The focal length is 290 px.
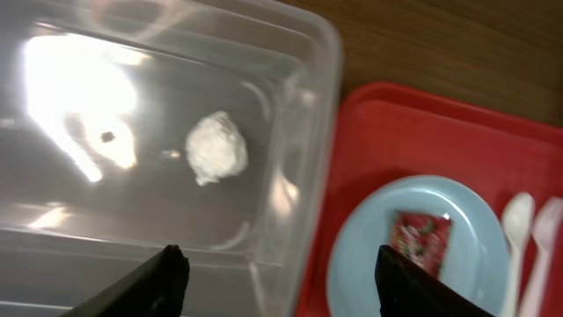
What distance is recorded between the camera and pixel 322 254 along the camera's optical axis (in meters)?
0.266

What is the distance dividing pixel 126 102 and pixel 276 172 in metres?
0.137

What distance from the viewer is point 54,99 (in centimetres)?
22.3

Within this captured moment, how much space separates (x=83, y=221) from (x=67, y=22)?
0.516 feet

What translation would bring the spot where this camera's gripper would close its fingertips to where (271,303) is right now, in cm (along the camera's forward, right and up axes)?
(6.6, -0.5, -4.8)

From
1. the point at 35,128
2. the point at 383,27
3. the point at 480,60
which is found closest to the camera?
the point at 35,128

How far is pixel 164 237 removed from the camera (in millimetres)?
239

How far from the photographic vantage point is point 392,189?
26.1 centimetres

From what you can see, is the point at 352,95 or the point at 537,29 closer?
the point at 352,95

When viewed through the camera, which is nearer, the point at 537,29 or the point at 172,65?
the point at 172,65

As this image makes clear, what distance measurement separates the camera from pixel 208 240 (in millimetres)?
245

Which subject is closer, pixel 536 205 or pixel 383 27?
pixel 383 27

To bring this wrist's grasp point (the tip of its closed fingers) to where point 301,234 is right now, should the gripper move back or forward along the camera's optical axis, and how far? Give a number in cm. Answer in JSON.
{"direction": "forward", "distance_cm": 6.3}

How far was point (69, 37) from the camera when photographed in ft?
0.736

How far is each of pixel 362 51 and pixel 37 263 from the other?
333mm

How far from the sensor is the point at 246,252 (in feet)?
0.825

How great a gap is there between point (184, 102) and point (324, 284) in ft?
0.677

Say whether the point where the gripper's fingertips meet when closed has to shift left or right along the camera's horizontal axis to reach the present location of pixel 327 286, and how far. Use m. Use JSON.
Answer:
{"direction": "right", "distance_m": 0.040}

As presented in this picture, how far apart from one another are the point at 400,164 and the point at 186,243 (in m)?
0.211

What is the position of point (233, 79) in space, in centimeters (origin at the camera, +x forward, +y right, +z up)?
(24.7, -4.2, 6.9)

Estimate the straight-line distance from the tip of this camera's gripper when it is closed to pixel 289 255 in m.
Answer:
0.070

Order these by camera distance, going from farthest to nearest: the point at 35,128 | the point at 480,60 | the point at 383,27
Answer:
the point at 480,60
the point at 383,27
the point at 35,128

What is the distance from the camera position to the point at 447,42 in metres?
0.290

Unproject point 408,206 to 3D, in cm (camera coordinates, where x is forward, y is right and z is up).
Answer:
(27.3, 12.1, -4.5)

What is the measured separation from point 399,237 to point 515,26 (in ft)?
0.859

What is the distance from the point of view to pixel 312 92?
0.176 metres

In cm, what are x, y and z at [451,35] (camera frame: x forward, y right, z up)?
(29.1, 17.5, 12.7)
